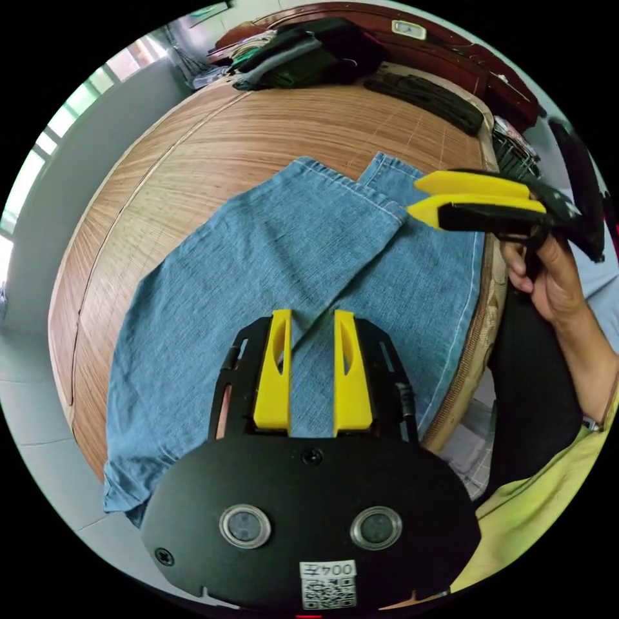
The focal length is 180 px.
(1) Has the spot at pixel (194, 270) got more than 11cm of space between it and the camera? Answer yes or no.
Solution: Yes.
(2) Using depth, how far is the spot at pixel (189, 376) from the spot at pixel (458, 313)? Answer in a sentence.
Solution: The direct distance between the spot at pixel (189, 376) and the spot at pixel (458, 313) works out to 25.9cm.
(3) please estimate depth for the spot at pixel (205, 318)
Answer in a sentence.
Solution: The photo places the spot at pixel (205, 318) at a depth of 15.4cm.
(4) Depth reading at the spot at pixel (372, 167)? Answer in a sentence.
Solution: The distance between the lens and the spot at pixel (372, 167) is 17.7cm.
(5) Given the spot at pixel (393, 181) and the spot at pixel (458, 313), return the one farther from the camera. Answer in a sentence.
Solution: Measured from the camera, the farther of the spot at pixel (393, 181) and the spot at pixel (458, 313) is the spot at pixel (393, 181).
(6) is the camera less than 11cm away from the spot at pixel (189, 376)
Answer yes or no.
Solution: No.
